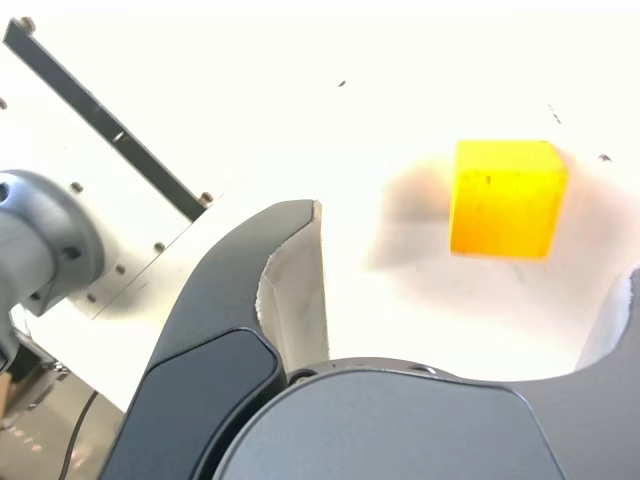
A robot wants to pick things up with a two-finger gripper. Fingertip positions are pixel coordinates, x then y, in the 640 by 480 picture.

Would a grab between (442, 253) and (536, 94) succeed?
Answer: Yes

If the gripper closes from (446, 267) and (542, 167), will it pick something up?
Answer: No

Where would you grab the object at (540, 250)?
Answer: [[426, 184], [569, 192]]

